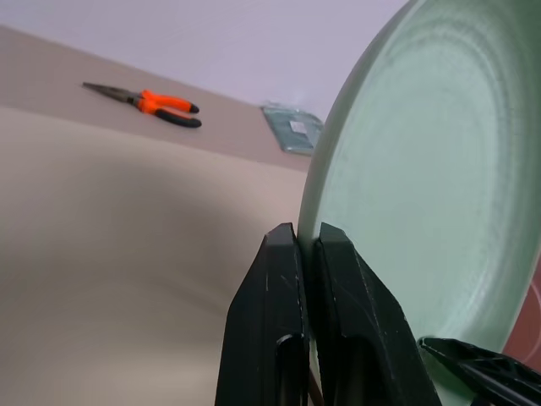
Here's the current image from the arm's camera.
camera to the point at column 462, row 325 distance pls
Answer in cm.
about 18.8 centimeters

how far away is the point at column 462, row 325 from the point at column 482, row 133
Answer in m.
about 0.107 meters

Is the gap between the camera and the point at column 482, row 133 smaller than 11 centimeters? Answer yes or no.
no

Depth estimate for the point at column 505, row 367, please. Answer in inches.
about 6.6 inches

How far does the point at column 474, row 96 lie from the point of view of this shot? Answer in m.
about 0.152 meters

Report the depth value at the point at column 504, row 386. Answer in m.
about 0.155 meters

